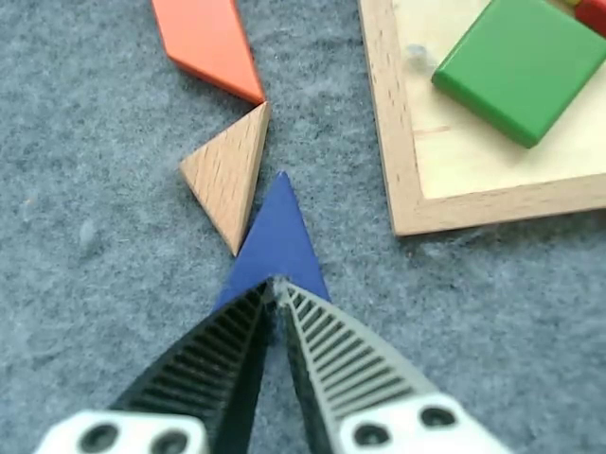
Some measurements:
Operator: How much distance separates the camera from the wooden triangle at (x=228, y=179), in centimeters? Answer in JSON.
Robot: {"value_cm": 13.1}
Operator: Taking 34 cm as the threshold, is pixel (x=2, y=135) beyond it from the camera? Answer in JSON.
Robot: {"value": false}
Operator: What's the distance to the dark blue triangle at (x=278, y=237) from the camera position, in centimeters? Answer in JSON.
Robot: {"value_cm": 12.9}
Operator: distance the wooden triangle at (x=228, y=179) and pixel (x=436, y=101)
Report lengths in centimeters. Answer in JSON.
Robot: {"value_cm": 6.8}
Operator: Could you estimate how far pixel (x=355, y=98) is from the camera, in centimeters? Answer in JSON.
Robot: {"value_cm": 13.7}
Operator: Estimate the distance that separates pixel (x=401, y=23) and the dark blue triangle at (x=278, y=237). Report lengths in centimeters. Answer in JSON.
Robot: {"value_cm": 7.7}
Operator: Tell me the distance between the camera and pixel (x=553, y=251). Report lengths in centimeters. Answer in JSON.
Robot: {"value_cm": 12.7}
Operator: Camera-to-pixel (x=26, y=283) range, in centimeters? Answer in JSON.
Robot: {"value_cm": 14.7}
